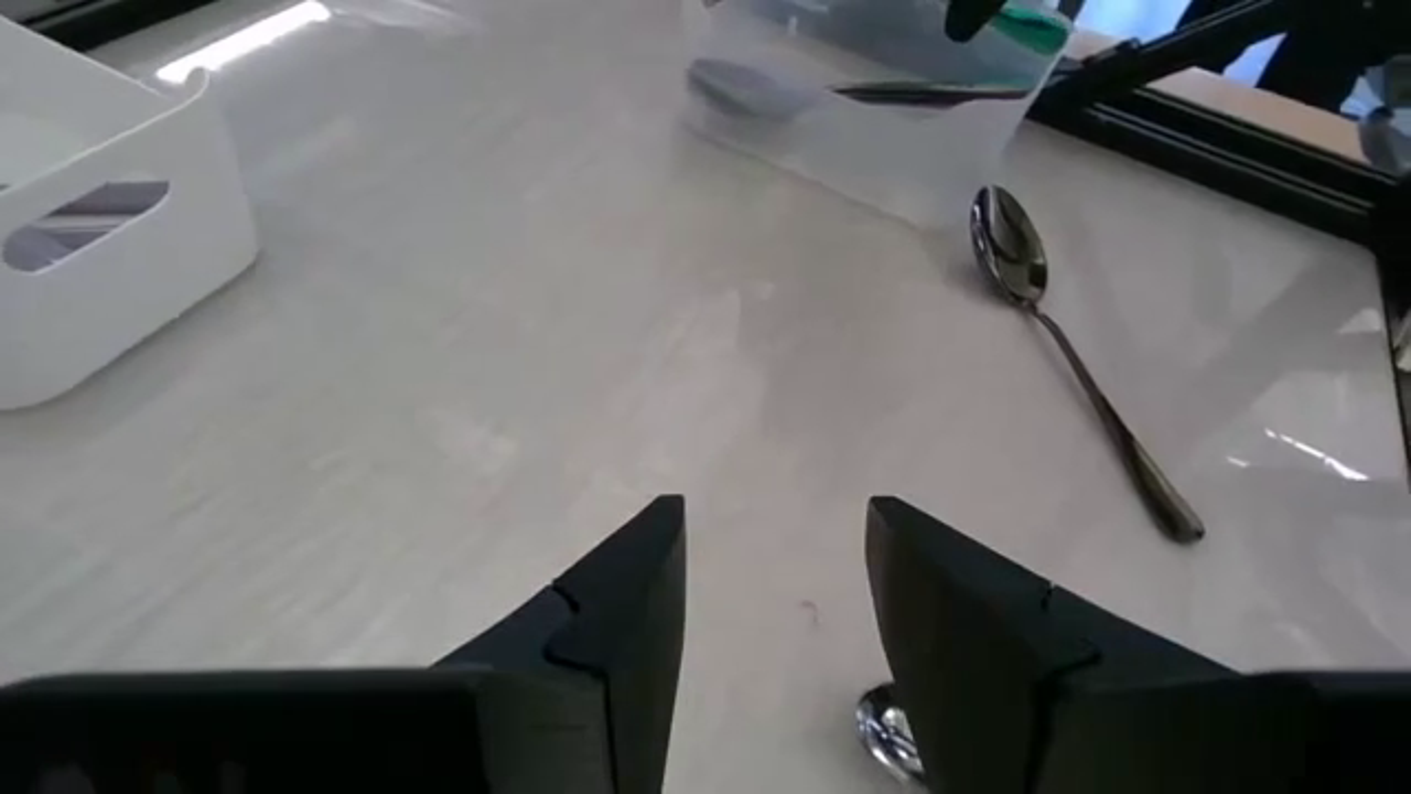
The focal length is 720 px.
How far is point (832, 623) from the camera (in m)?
0.26
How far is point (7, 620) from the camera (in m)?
0.23
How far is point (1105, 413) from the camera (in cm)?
33.6
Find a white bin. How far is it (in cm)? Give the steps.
Pixel: (918, 157)
Edges: (686, 114), (1024, 114)
Size in the image = 1024 - 686 = 338 px
Physical size ≈ 18.9 cm
Depth = focal length · physical size / size in the image = 720 · 18.9 / 338 = 40.3 cm
